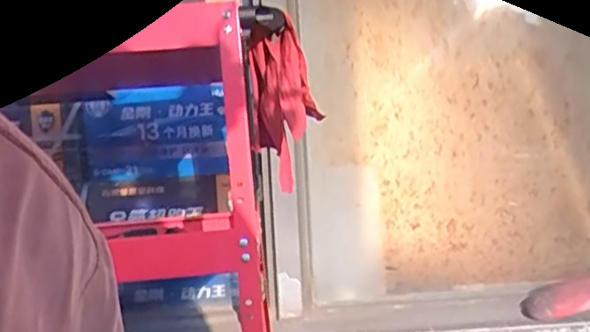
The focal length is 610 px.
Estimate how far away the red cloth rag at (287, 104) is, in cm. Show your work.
Edges: (284, 28), (292, 190)
Physical span ≈ 23.1 cm
Span in pixels = √((292 − 284)² + (190 − 28)²) = 162 px
Distance from the camera = focal length × physical span / span in pixels = 610 × 23.1 / 162 = 87.0 cm
